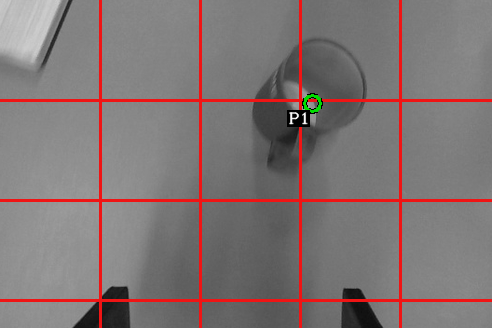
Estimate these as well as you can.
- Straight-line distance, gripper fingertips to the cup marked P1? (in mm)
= 249
